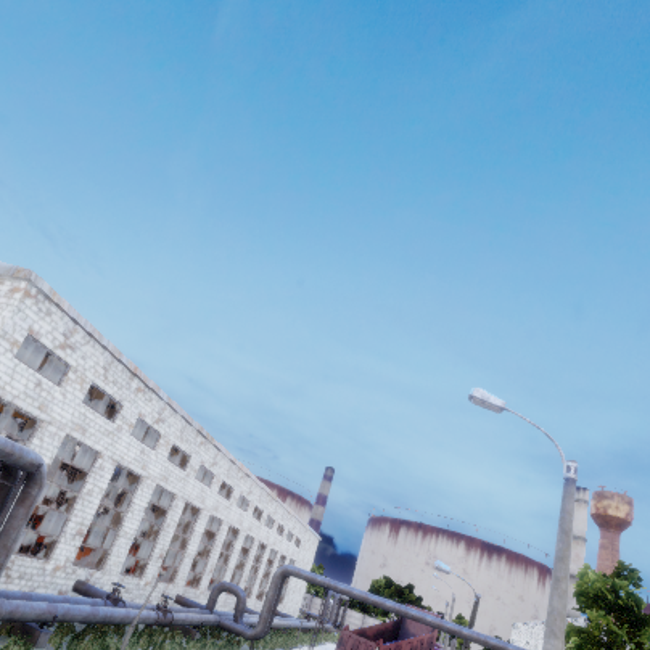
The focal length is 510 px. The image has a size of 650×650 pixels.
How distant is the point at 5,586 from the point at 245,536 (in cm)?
3031

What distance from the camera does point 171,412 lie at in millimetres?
28926

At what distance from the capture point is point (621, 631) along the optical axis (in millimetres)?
22682

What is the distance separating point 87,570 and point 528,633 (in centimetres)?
3663

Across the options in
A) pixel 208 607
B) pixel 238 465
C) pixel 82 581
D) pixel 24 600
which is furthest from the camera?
pixel 238 465

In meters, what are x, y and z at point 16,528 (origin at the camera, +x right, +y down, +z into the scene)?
(-8.88, 5.91, 13.50)

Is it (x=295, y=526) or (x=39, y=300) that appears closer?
(x=39, y=300)

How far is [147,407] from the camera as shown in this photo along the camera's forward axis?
1043 inches

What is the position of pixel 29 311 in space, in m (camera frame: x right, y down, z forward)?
(-11.19, -0.44, 18.16)

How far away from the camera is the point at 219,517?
3782cm

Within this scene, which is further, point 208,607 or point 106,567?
point 208,607

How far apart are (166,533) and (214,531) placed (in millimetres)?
7930

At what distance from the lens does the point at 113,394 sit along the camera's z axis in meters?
23.6

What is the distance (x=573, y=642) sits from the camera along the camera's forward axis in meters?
23.7

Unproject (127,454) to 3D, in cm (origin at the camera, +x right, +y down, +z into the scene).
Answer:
(-1036, 687, 2540)

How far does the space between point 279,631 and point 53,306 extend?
38.0m

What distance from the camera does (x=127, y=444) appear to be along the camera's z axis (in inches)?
996

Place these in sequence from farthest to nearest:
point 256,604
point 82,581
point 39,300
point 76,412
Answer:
point 256,604 → point 82,581 → point 76,412 → point 39,300

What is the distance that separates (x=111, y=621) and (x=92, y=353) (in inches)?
433

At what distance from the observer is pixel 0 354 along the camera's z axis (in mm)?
17139

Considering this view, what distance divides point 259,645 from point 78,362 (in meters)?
24.9

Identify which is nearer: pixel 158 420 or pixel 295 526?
pixel 158 420

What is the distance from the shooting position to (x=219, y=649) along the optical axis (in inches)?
997
